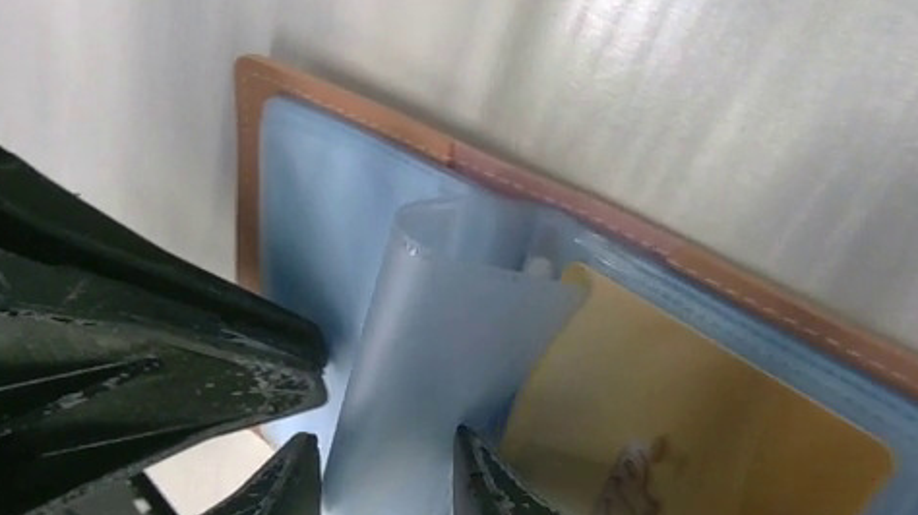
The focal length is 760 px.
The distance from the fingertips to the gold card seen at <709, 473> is 60 mm.
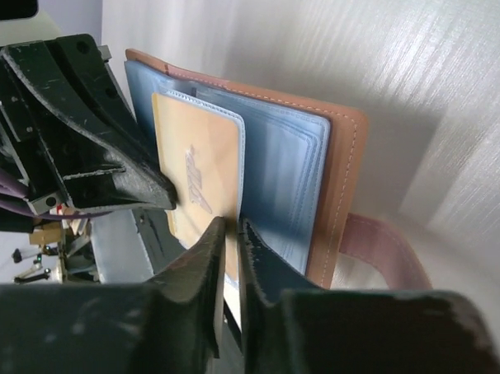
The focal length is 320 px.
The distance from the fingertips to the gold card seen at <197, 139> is 42 mm.
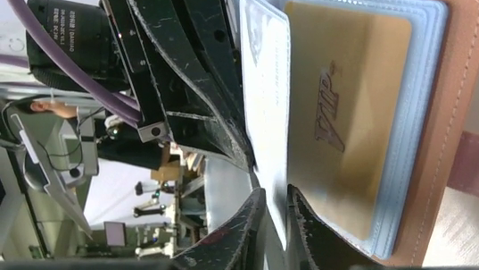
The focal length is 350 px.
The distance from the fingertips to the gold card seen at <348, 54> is 64 mm.
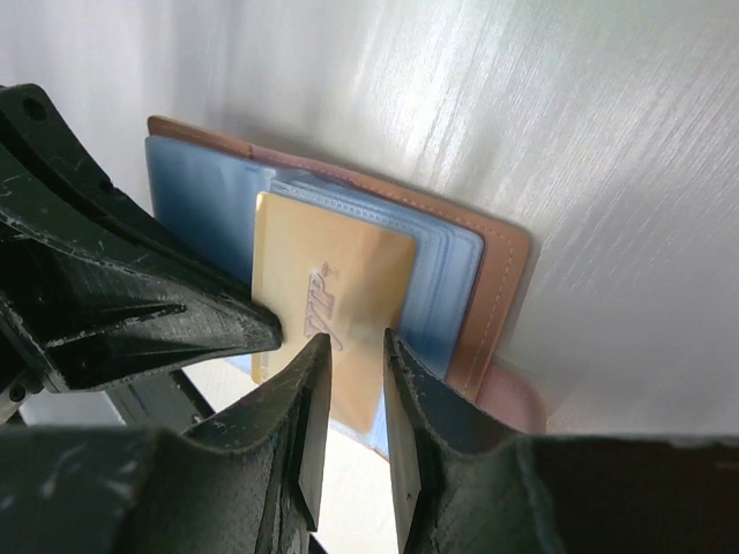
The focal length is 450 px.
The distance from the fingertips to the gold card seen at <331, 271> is 25 mm.
